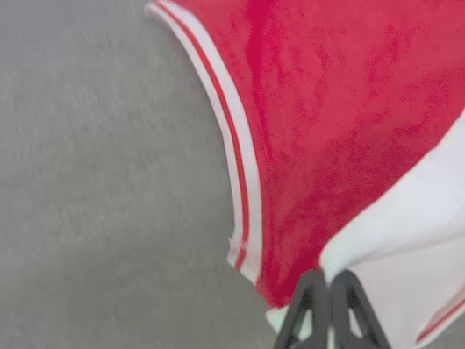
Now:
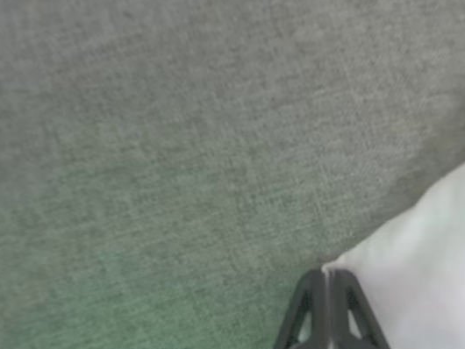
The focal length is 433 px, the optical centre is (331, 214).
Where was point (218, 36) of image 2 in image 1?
out of view
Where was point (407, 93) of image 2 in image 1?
out of view
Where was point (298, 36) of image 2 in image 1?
out of view
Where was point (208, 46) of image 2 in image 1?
out of view
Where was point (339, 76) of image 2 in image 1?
out of view
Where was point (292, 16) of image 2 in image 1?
out of view
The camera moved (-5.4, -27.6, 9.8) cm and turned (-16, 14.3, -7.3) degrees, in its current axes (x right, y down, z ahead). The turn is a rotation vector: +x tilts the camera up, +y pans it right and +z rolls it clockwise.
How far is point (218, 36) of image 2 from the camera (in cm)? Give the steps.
In image 1: out of view, so can't triangulate
Depth ≈ 11.7 cm
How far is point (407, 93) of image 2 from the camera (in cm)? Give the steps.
In image 1: out of view, so can't triangulate
Depth ≈ 12.6 cm
